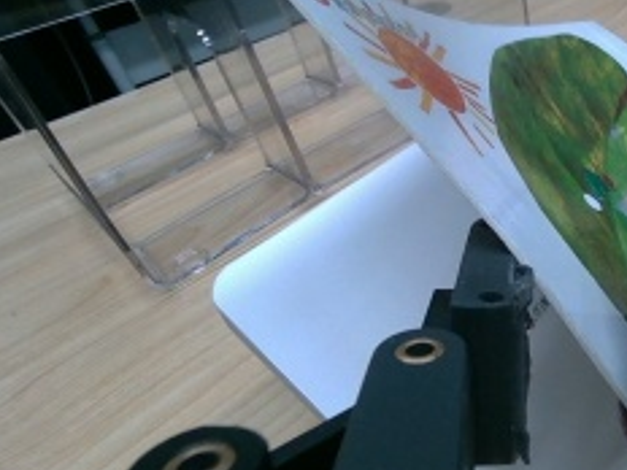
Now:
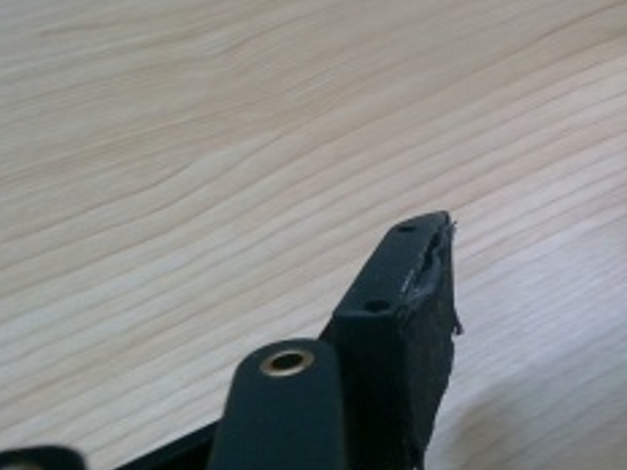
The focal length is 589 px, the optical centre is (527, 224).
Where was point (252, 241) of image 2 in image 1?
out of view
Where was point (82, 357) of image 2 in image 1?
out of view
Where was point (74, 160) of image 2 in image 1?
out of view
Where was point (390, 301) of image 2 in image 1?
on the gripper
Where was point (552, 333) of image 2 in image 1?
out of view
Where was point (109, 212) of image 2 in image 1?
out of view
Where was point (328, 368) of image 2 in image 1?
on the gripper
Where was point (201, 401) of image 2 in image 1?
out of view
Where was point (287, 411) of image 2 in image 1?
on the gripper
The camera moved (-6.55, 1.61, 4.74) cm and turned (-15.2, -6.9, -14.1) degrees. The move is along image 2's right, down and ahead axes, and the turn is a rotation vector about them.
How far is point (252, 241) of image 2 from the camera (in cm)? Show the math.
Same point in image 1: out of view, so can't triangulate
Estimated depth ≈ 14.7 cm
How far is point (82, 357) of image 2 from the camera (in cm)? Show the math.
Same point in image 1: out of view, so can't triangulate
Estimated depth ≈ 12.9 cm
